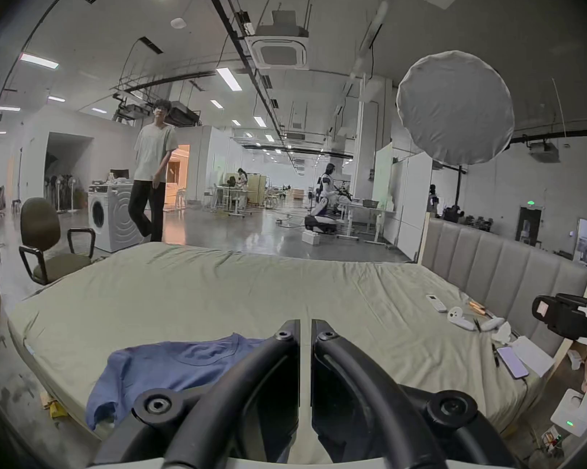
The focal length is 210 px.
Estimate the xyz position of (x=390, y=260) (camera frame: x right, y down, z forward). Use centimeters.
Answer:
(149.0, 41.0, 293.4)

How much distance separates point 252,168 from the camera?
6.95m

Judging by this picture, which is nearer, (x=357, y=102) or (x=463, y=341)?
(x=463, y=341)

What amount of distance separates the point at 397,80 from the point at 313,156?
3805mm

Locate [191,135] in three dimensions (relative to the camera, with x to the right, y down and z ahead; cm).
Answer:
(-351.5, -335.2, 600.9)

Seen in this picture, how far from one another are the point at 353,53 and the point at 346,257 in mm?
5184

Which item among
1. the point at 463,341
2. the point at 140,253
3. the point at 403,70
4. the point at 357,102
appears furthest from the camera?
the point at 357,102

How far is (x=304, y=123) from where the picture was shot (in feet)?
22.65

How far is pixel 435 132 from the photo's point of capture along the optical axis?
1.08 m

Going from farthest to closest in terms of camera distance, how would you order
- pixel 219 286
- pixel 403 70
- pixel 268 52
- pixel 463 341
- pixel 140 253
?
1. pixel 403 70
2. pixel 268 52
3. pixel 140 253
4. pixel 219 286
5. pixel 463 341

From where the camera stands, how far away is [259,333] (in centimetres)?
55.8

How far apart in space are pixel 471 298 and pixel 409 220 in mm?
2677

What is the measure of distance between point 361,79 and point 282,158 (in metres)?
3.73

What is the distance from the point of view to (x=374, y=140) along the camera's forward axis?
17.703 feet

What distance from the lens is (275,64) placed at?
2.91 meters

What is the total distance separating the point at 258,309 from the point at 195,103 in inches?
300.90

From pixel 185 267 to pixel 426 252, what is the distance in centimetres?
146.7

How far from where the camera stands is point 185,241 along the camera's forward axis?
3.05 m

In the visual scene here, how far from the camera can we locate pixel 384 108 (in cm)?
505.6

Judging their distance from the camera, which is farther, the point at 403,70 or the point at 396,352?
the point at 403,70

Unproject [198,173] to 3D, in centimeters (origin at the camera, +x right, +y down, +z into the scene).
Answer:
(-314.4, -199.9, 621.1)

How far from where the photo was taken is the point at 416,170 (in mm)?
2858

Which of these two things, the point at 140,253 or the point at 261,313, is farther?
the point at 140,253
